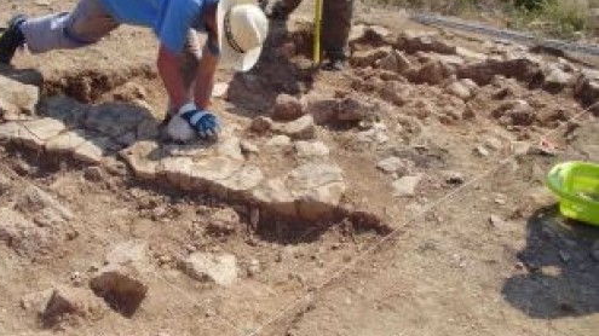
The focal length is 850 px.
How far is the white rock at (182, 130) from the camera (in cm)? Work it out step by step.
Edge pixels: (170, 118), (195, 140)
True size ≈ 16.8 cm
Size in the image = sqrt((195 - 170)^2 + (140 - 118)^2) = 33 px
Depth = focal length * true size / size in the image = 850 * 16.8 / 33 = 432.7 cm
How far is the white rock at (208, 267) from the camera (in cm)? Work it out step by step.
Edge pixels: (178, 265), (238, 269)
True size ≈ 26.2 cm
Size in the image = sqrt((238 - 178)^2 + (269 - 265)^2) = 60 px
Depth = focal length * true size / size in the image = 850 * 26.2 / 60 = 371.2 cm
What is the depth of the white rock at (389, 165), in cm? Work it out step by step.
Edge pixels: (377, 167), (404, 162)
True size ≈ 14.3 cm
Size in the image = sqrt((404 - 377)^2 + (167 - 162)^2) = 27 px
Depth = focal length * true size / size in the image = 850 * 14.3 / 27 = 450.2 cm
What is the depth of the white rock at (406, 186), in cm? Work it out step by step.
Edge pixels: (391, 183), (419, 183)
True size ≈ 13.8 cm
Size in the image = 419 - 391 = 28 px
Depth = focal length * true size / size in the image = 850 * 13.8 / 28 = 418.9 cm
